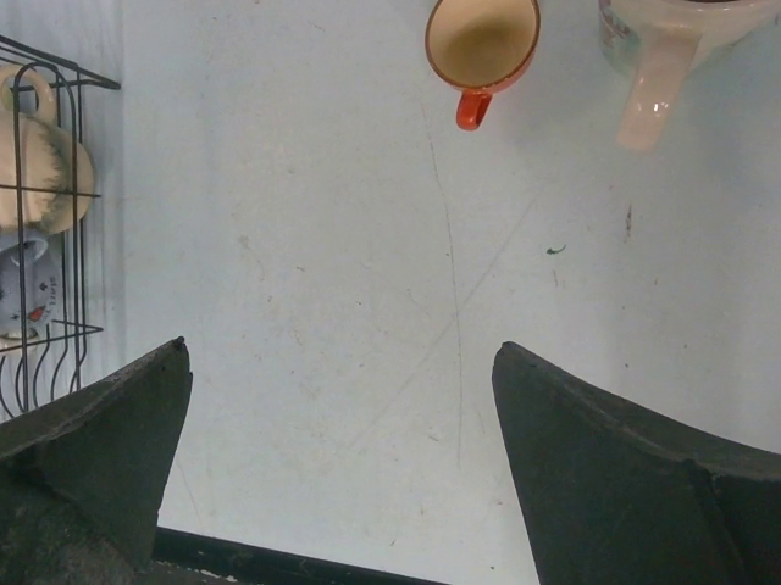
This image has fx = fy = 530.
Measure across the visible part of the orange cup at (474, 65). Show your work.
True span ≈ 5.6 cm
Edge pixels: (431, 65), (529, 65)
Span in the image = 529 - 431 = 98 px
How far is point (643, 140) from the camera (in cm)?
23.3
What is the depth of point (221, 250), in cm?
44.3
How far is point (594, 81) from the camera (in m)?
0.329
